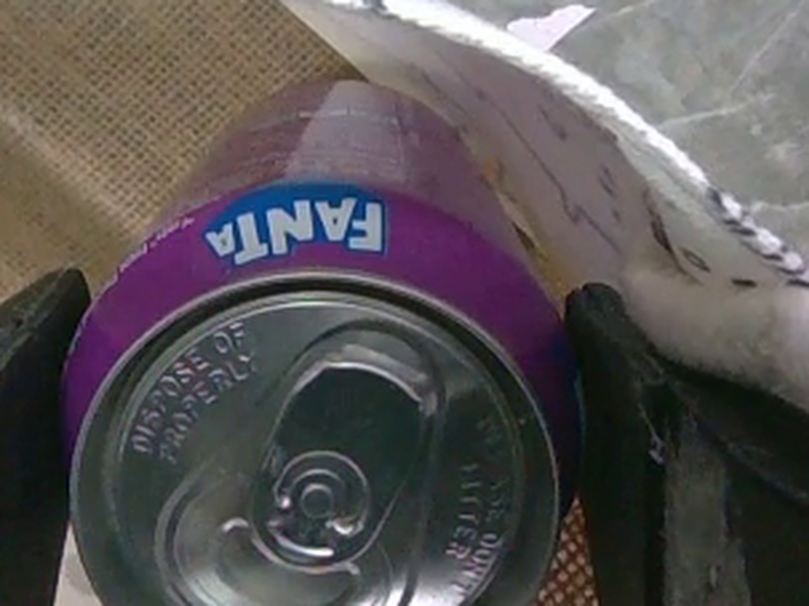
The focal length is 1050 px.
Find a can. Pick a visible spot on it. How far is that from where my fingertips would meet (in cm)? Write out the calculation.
Where the fingertips would meet: pixel (356, 290), depth ≈ 14.9 cm
Can: pixel (324, 417), depth ≈ 11.1 cm
Forward = object depth − fingertip depth = 11.1 − 14.9 = -3.8 cm
Right of the fingertips ≈ -0.3 cm
Down from the fingertips ≈ 0.9 cm
Straight-line distance = √(forward² + right² + down²) = √((-3.8)² + (-0.3)² + 0.9²) = 3.9 cm
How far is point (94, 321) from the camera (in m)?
0.12
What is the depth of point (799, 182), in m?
0.25
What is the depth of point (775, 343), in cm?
9.5
